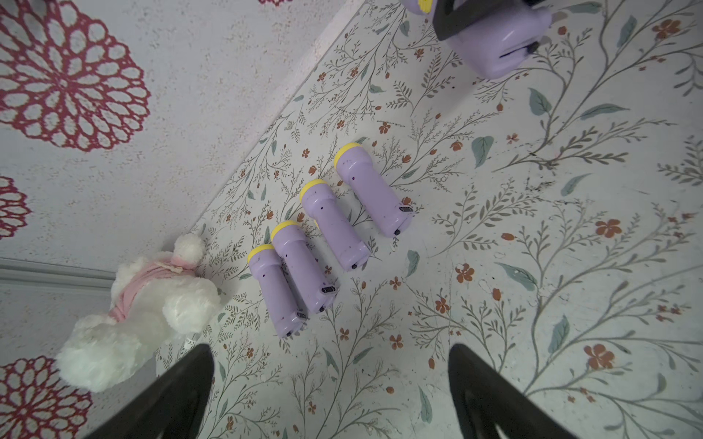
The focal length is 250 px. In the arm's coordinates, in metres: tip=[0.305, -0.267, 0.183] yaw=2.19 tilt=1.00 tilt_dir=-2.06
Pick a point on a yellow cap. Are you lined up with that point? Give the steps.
Yellow cap: at (267, 246)
Spot straight below the gripper: (443, 336)
Error right in the image ≈ -0.216 m
Error up in the image ≈ 0.110 m
Image right, in the arm's axes = (cos(yaw), sin(yaw)) = (cos(2.19), sin(2.19)) = (-0.580, 0.814)
Image up, in the arm's axes = (-sin(yaw), cos(yaw)) = (-0.814, -0.580)
Move = error right × image right + error up × image up = -0.216 × (-0.580, 0.814) + 0.110 × (-0.814, -0.580) = (0.036, -0.240) m
New position = tip + move = (0.305, -0.267) + (0.036, -0.240) = (0.341, -0.507) m
Distance to move = √(0.036² + (-0.240)²) = 0.243 m
Lined up (within 0.02 m)? 0.243 ≥ 0.02, so no
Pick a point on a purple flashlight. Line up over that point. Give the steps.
Purple flashlight: at (391, 215)
Spot straight below the gripper: (443, 336)
Error right in the image ≈ -0.025 m
Error up in the image ≈ 0.108 m
Image right, in the arm's axes = (cos(yaw), sin(yaw)) = (cos(2.19), sin(2.19)) = (-0.580, 0.814)
Image up, in the arm's axes = (-sin(yaw), cos(yaw)) = (-0.814, -0.580)
Move = error right × image right + error up × image up = -0.025 × (-0.580, 0.814) + 0.108 × (-0.814, -0.580) = (-0.073, -0.083) m
New position = tip + move = (0.305, -0.267) + (-0.073, -0.083) = (0.232, -0.350) m
Distance to move = √((-0.073)² + (-0.083)²) = 0.111 m
Lined up already (within 0.02 m)? 0.111 ≥ 0.02, so no
